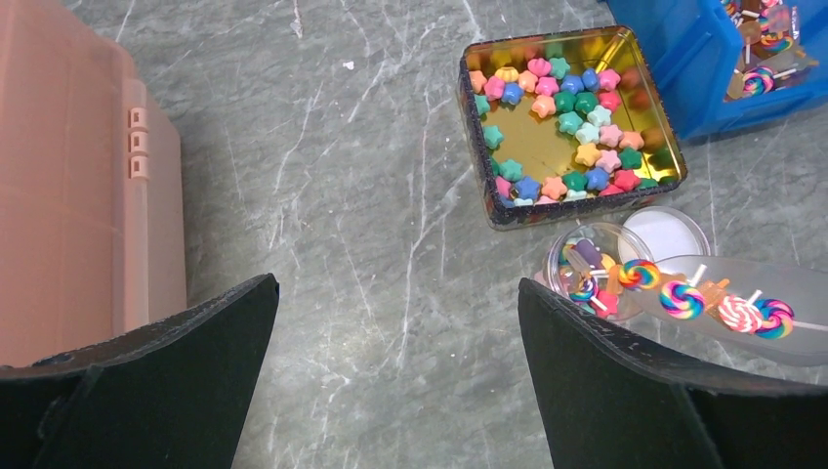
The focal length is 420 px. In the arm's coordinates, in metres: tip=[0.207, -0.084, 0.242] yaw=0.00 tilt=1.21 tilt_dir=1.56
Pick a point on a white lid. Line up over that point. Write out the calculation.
White lid: at (665, 229)
Where the gripper would land: (397, 340)
Offset right in the picture: about 0.254 m
Offset up in the picture: about 0.107 m
Picture right, in the arm's axes = (cos(yaw), sin(yaw)) = (cos(0.00), sin(0.00)) = (1.000, 0.000)
Picture up, in the arm's axes = (-sin(yaw), cos(yaw)) = (0.000, 1.000)
Move = offset right * picture right + offset up * picture up = 0.254 * (1.000, 0.000) + 0.107 * (0.000, 1.000) = (0.254, 0.107) m
Target = tip + move = (0.207, -0.084) + (0.254, 0.107) = (0.461, 0.023) m
Distance to move = sqrt(0.254^2 + 0.107^2) = 0.276 m
Lined up before moving (within 0.02 m)? 0.276 >= 0.02, so no
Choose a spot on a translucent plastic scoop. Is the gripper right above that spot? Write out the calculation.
Translucent plastic scoop: at (789, 283)
Where the gripper would land: (397, 340)
Offset right in the picture: about 0.255 m
Offset up in the picture: about 0.030 m
Picture right, in the arm's axes = (cos(yaw), sin(yaw)) = (cos(0.00), sin(0.00)) = (1.000, 0.000)
Picture up, in the arm's axes = (-sin(yaw), cos(yaw)) = (0.000, 1.000)
Move = offset right * picture right + offset up * picture up = 0.255 * (1.000, 0.000) + 0.030 * (0.000, 1.000) = (0.255, 0.030) m
Target = tip + move = (0.207, -0.084) + (0.255, 0.030) = (0.462, -0.054) m
Distance to move = sqrt(0.255^2 + 0.030^2) = 0.257 m
Lined up (within 0.02 m)? 0.257 >= 0.02, so no
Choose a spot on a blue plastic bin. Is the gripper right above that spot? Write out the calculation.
Blue plastic bin: at (688, 36)
Where the gripper would land: (397, 340)
Offset right in the picture: about 0.248 m
Offset up in the picture: about 0.254 m
Picture right, in the arm's axes = (cos(yaw), sin(yaw)) = (cos(0.00), sin(0.00)) = (1.000, 0.000)
Picture up, in the arm's axes = (-sin(yaw), cos(yaw)) = (0.000, 1.000)
Move = offset right * picture right + offset up * picture up = 0.248 * (1.000, 0.000) + 0.254 * (0.000, 1.000) = (0.248, 0.254) m
Target = tip + move = (0.207, -0.084) + (0.248, 0.254) = (0.455, 0.170) m
Distance to move = sqrt(0.248^2 + 0.254^2) = 0.355 m
Lined up (within 0.02 m)? 0.355 >= 0.02, so no
